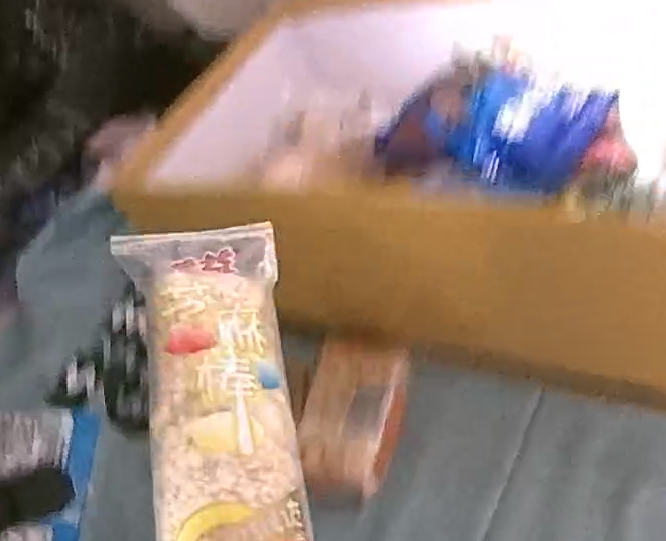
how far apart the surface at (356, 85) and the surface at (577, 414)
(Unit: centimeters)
32.2 cm
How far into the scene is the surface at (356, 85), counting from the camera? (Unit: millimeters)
497 mm
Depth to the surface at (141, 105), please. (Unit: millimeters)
590 mm
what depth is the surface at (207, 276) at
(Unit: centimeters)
15.3 cm
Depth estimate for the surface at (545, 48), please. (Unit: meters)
0.396 m
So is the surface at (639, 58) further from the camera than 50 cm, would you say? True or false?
false
